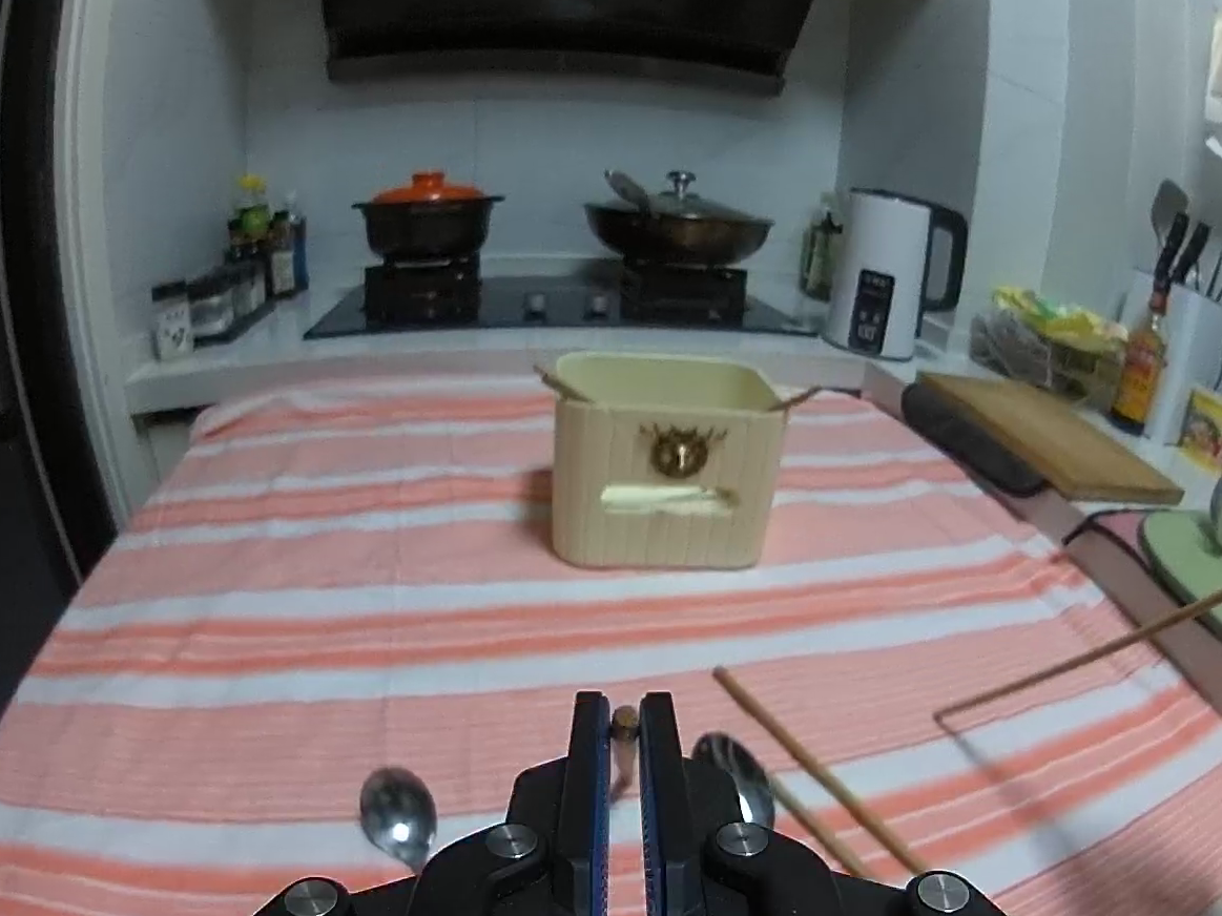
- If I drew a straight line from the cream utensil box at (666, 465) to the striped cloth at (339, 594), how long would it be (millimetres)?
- The segment joining the cream utensil box at (666, 465) and the striped cloth at (339, 594) has a length of 240 mm.
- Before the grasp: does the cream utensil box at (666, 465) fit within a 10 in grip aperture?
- yes
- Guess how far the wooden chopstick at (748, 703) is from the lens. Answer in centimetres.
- The wooden chopstick at (748, 703) appears at a camera distance of 35.6 cm.
